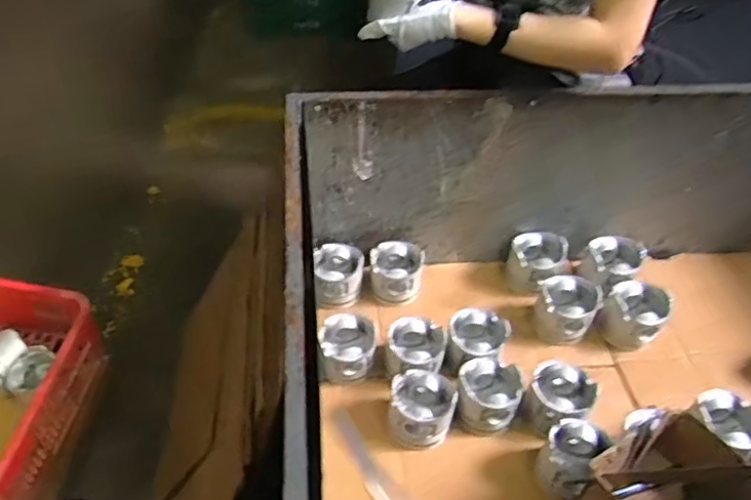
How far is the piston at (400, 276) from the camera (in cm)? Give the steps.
Endpoints: (394, 240), (395, 304)
Physical span ≈ 11.4 cm
Apparent span = sqrt((395 - 394)^2 + (304 - 240)^2) = 64 px
Focal length ≈ 620 px
Distance from the camera = focal length * physical span / apparent span = 620 * 11.4 / 64 = 110.4 cm
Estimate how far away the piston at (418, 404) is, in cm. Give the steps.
Endpoints: (421, 369), (421, 448)
Physical span ≈ 11.9 cm
Apparent span = 448 - 369 = 79 px
Distance from the camera = focal length * physical span / apparent span = 620 * 11.9 / 79 = 93.4 cm
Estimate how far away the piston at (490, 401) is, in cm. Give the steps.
Endpoints: (490, 356), (490, 434)
Physical span ≈ 11.8 cm
Apparent span = 434 - 356 = 78 px
Distance from the camera = focal length * physical span / apparent span = 620 * 11.8 / 78 = 93.8 cm
